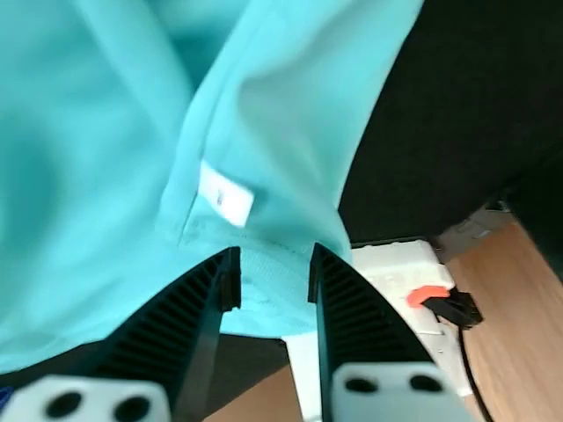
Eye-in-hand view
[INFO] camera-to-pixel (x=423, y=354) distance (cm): 8.4
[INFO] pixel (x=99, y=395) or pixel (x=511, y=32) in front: pixel (x=99, y=395)
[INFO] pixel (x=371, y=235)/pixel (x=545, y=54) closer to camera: pixel (x=545, y=54)
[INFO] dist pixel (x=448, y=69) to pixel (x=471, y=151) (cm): 5.1
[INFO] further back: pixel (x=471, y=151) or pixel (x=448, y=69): pixel (x=471, y=151)
